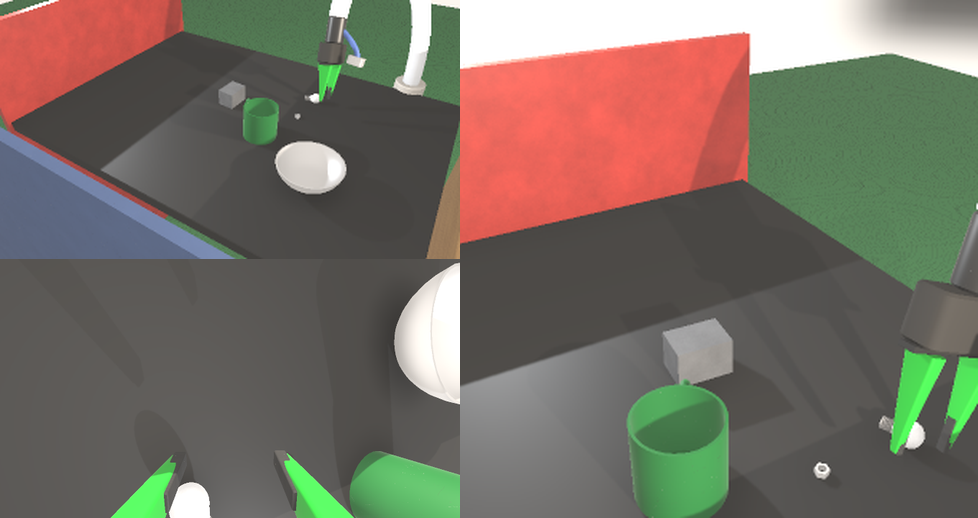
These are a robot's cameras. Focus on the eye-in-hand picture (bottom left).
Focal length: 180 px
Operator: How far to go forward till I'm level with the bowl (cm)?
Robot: 15.8 cm
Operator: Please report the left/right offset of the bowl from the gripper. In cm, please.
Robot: right 30.3 cm
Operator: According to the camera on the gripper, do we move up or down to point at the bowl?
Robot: up
